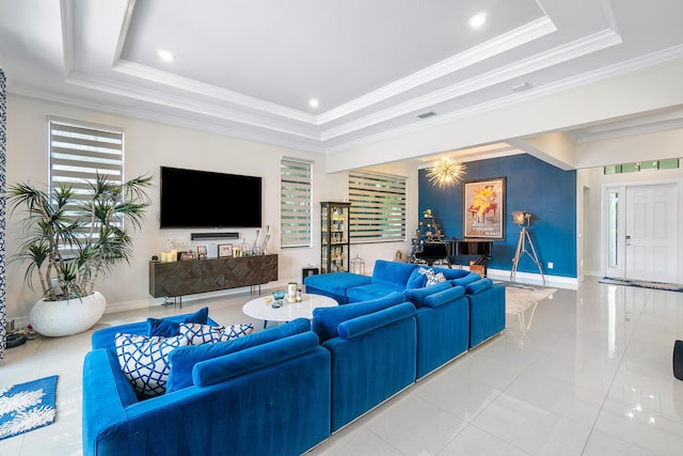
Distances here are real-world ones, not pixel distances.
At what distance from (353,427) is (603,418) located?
5.80 feet

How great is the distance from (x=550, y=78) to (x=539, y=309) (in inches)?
130

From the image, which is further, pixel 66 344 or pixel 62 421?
pixel 66 344

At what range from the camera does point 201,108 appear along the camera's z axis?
4.81 meters

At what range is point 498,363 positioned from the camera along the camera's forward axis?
3.07 m

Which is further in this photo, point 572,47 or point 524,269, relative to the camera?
point 524,269

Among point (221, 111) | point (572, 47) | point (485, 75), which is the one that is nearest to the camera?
point (572, 47)

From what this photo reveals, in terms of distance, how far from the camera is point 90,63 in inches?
141

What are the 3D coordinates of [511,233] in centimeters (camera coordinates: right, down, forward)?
(410, 13, 764)

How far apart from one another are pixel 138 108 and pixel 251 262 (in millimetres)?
2884

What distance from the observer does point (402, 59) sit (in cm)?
371

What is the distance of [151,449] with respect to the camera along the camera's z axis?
1.29 metres

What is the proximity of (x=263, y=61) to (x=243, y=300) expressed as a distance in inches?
145

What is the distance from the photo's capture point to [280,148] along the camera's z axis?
6402 millimetres

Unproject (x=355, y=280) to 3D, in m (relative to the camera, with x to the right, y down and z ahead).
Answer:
(0.23, 0.82, 4.98)

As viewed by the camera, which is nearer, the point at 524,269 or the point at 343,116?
the point at 343,116

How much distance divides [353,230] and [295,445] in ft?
21.0

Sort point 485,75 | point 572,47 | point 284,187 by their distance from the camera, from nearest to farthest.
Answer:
point 572,47, point 485,75, point 284,187

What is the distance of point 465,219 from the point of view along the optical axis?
8398 millimetres

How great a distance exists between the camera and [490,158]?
7.96m

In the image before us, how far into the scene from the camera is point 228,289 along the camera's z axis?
5770mm

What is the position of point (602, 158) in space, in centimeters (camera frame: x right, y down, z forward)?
(518, -138, 629)

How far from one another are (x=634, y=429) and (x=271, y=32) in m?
4.39
